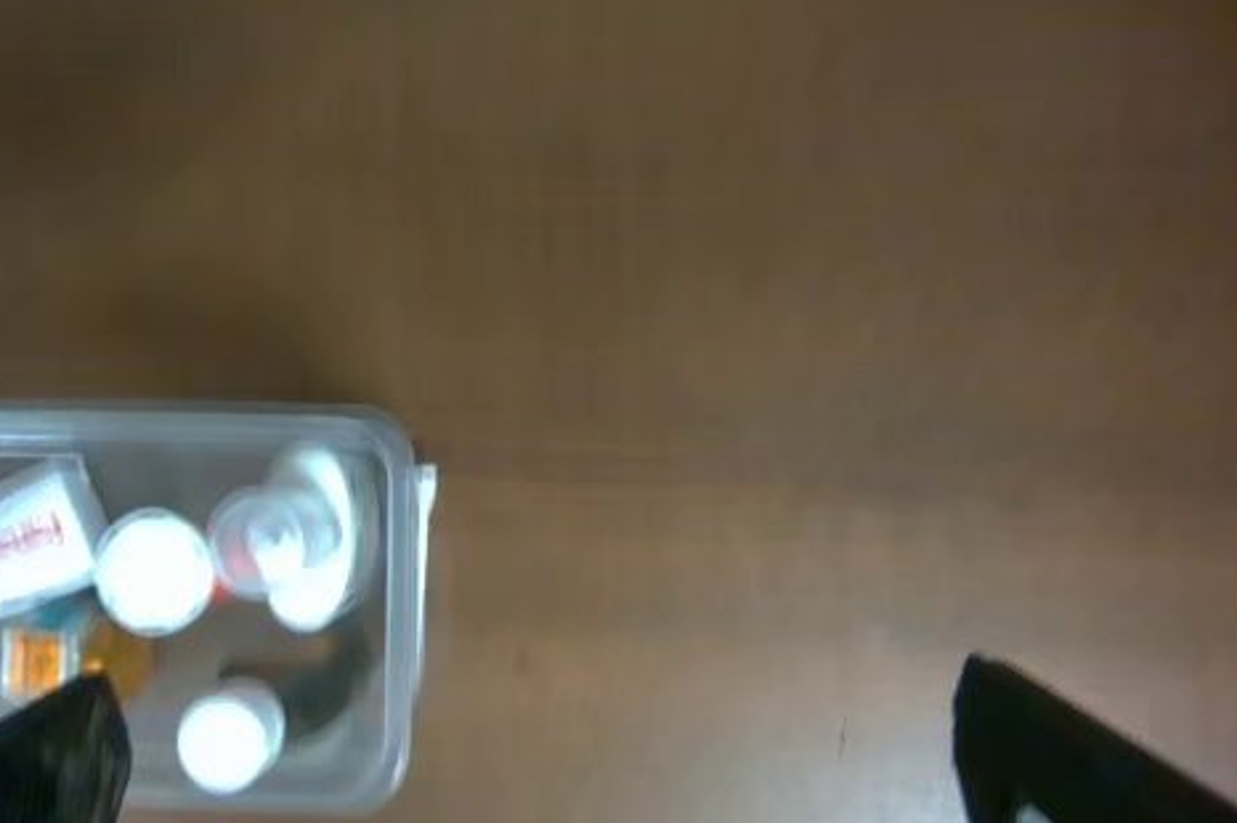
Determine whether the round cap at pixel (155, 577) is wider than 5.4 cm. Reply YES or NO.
NO.

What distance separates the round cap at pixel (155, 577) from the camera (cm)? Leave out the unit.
25.0

